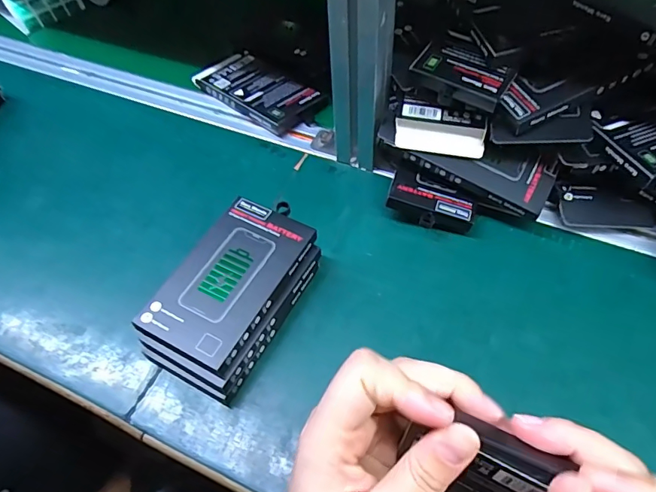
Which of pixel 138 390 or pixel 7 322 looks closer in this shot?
pixel 138 390

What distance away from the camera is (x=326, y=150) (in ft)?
1.554

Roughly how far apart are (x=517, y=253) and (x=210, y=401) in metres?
0.280

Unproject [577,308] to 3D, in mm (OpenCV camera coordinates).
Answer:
(201, 51, 362)

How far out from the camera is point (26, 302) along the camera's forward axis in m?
0.394

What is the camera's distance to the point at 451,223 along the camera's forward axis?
0.395 m

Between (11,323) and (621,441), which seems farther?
(11,323)

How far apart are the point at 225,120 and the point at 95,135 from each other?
14.1cm

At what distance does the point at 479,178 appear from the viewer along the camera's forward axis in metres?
0.391

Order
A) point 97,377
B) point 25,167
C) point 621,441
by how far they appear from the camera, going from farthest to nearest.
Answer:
point 25,167 → point 97,377 → point 621,441

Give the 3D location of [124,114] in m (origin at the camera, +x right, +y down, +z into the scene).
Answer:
(-0.228, -0.147, 0.524)

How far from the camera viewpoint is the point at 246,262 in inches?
13.94

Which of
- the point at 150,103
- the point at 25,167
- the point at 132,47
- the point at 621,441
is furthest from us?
the point at 132,47

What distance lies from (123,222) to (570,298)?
400 mm

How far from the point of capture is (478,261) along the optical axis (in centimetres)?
39.5

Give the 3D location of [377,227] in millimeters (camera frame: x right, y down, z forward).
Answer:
(46, -17, 422)

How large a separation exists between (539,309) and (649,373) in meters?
0.087

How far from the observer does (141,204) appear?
0.450m

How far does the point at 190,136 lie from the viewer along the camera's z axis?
1.660 feet

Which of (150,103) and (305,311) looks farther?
(150,103)

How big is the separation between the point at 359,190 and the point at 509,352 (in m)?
0.203

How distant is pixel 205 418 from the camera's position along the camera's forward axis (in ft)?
1.075

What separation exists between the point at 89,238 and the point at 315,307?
22.4 cm
